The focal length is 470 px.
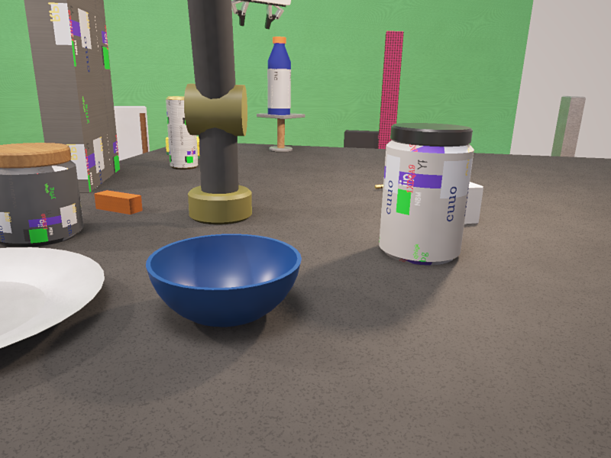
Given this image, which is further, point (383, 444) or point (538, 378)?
point (538, 378)

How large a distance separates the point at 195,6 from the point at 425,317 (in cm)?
38.3

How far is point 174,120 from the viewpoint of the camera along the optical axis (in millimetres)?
866

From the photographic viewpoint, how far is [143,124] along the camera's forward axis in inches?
88.80

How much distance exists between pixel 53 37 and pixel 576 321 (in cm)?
69.6

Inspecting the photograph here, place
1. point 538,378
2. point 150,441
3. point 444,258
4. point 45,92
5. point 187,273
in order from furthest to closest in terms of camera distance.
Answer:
point 45,92 → point 444,258 → point 187,273 → point 538,378 → point 150,441

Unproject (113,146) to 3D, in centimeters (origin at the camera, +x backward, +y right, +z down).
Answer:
(-84.1, -34.6, -14.9)

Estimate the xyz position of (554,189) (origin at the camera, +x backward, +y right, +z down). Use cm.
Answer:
(-79.9, 42.5, -6.7)

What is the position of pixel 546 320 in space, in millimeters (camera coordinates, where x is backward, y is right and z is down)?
(-351, 181, 69)

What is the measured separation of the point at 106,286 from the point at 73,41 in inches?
16.85

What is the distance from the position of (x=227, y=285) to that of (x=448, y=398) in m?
0.194

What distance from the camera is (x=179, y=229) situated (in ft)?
1.782

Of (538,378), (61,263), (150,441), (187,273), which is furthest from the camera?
(61,263)

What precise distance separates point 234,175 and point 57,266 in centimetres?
23.5

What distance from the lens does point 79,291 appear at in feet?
1.142

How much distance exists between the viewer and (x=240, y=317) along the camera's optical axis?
308 millimetres

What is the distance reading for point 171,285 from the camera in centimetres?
29.5

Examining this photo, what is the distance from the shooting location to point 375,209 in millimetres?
648

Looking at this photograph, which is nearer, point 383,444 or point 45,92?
point 383,444

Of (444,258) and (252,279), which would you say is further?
(444,258)

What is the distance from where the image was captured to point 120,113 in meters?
2.212

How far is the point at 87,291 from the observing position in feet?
1.131

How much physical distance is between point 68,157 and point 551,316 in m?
0.477
